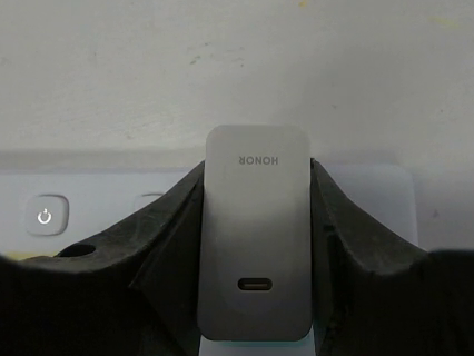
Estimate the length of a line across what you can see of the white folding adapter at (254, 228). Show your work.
True span ≈ 5.8 cm
Opposite edges: (254, 126), (254, 340)
Span in pixels = 340 - 126 = 214 px
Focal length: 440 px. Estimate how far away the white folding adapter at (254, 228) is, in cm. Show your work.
Distance from the camera = focal length * true span / span in pixels = 440 * 5.8 / 214 = 11.9 cm
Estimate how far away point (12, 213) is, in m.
0.164
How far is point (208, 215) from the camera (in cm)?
11.9
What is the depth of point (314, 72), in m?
0.206
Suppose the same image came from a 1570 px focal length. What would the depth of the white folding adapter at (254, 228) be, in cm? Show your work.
Distance from the camera = focal length * true span / span in pixels = 1570 * 5.8 / 214 = 42.6 cm
